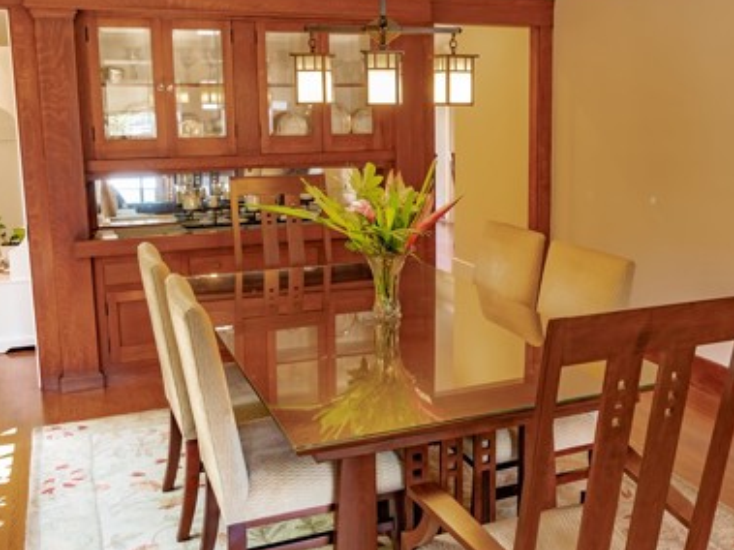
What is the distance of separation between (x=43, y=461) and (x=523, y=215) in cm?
375

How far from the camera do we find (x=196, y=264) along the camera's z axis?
4.66 m

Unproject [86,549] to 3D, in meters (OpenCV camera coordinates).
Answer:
(-0.95, 0.93, 2.96)

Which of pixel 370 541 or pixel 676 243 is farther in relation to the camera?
pixel 676 243

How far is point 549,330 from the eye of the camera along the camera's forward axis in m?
1.38

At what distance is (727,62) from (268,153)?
2528 mm

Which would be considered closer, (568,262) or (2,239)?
(568,262)

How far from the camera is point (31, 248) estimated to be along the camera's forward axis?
4402mm

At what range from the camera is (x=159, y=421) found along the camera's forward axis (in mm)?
4086

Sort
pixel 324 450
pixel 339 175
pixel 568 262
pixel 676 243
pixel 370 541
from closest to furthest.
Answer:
pixel 324 450 → pixel 370 541 → pixel 568 262 → pixel 676 243 → pixel 339 175

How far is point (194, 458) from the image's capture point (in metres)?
2.85

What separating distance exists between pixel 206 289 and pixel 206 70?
166 cm

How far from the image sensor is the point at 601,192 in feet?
15.9

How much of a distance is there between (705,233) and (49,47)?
11.3ft

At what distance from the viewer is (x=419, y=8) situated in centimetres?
473

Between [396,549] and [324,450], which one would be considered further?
[396,549]

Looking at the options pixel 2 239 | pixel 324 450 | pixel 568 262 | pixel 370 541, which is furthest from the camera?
pixel 2 239

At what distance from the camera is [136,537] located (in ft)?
9.92

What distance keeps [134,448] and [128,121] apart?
70.8 inches

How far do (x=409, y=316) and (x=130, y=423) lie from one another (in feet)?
5.70

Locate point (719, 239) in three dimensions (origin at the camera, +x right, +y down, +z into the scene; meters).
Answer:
(1.77, -0.18, 3.96)

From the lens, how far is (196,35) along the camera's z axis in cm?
457

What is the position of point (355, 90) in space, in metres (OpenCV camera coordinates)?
(-0.07, -1.12, 4.94)
